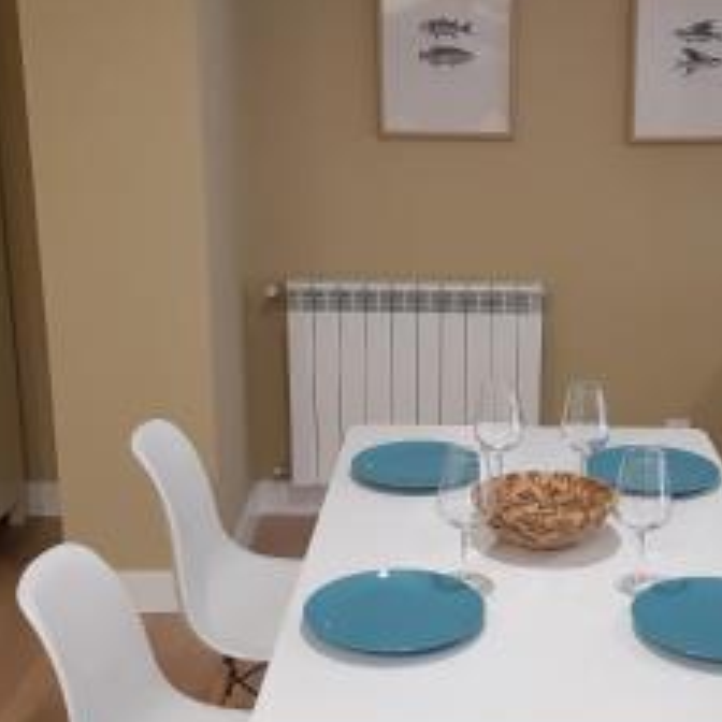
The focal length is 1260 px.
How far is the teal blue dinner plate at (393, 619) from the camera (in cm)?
191.2
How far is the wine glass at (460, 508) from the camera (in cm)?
214.9
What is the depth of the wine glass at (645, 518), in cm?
202.3
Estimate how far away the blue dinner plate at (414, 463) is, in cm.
253.5
